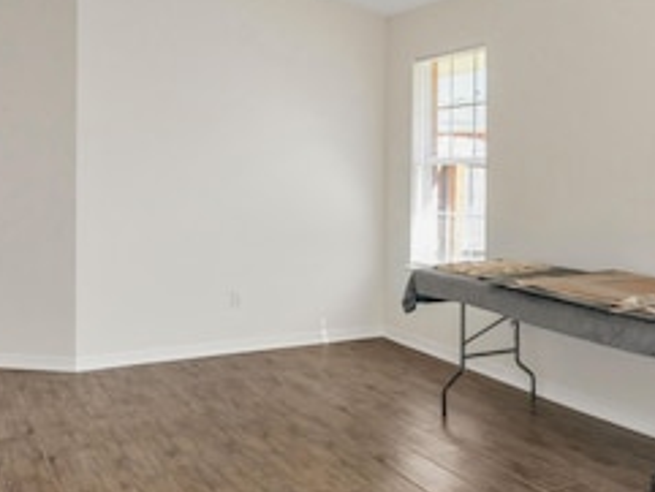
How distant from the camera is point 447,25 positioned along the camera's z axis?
17.9 ft

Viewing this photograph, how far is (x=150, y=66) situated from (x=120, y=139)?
0.55 meters

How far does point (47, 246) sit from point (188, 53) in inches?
63.0

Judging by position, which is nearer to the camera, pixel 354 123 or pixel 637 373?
pixel 637 373

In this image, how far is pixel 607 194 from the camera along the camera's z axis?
4136 millimetres

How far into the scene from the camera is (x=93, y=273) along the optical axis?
18.4 ft

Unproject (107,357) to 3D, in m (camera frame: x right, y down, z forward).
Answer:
(-1.41, 0.71, 5.65)

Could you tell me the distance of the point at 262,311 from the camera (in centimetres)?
608

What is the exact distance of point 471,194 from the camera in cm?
551

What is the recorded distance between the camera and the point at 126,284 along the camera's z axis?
5702 mm

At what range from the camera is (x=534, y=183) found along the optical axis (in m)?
4.72

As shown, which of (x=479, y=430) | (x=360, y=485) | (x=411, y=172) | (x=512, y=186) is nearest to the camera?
(x=360, y=485)

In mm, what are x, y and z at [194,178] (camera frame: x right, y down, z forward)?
(-906, -503, 5817)

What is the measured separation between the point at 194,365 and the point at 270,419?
4.48 feet

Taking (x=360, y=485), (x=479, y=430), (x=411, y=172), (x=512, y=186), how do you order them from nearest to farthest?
(x=360, y=485), (x=479, y=430), (x=512, y=186), (x=411, y=172)

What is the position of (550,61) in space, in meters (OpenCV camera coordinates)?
(1.31, -1.09, 4.47)

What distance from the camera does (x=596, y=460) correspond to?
364cm

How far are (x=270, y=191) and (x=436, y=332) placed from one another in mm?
1604

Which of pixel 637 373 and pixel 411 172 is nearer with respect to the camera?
pixel 637 373

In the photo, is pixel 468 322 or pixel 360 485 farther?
pixel 468 322

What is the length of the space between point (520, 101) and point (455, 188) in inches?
42.4

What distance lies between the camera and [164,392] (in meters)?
5.04

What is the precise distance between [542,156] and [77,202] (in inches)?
120
